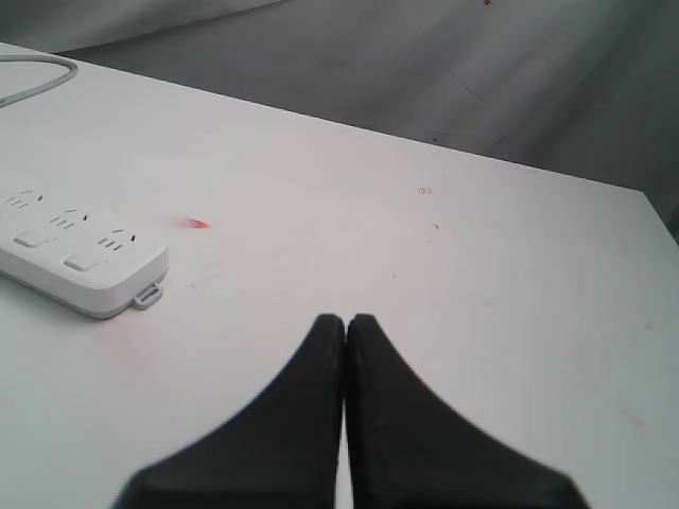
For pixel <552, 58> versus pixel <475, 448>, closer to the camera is pixel <475, 448>.
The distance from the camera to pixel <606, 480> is 310 millimeters.
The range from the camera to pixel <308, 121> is 676 millimeters.
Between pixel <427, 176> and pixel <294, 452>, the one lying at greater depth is pixel <427, 176>.
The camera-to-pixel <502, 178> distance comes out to 640 millimeters.
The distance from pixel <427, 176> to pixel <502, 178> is 102 millimeters.
